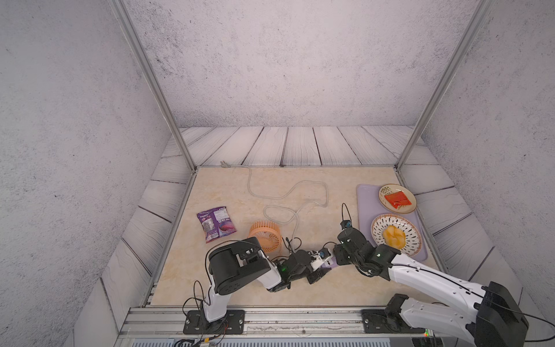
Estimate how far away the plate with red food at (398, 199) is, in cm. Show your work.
Opposite edges: (379, 199), (416, 199)
Physical size ≈ 17.3 cm
Apparent size = 416 - 379 = 37 px
Focal length ≈ 220 px
Depth = focal length * physical size / apparent size = 220 * 17.3 / 37 = 102.9 cm
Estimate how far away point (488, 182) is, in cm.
72.7
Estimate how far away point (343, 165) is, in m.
1.265
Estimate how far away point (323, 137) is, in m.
1.122
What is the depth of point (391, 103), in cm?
98.8
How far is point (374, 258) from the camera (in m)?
0.584
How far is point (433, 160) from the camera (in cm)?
98.4
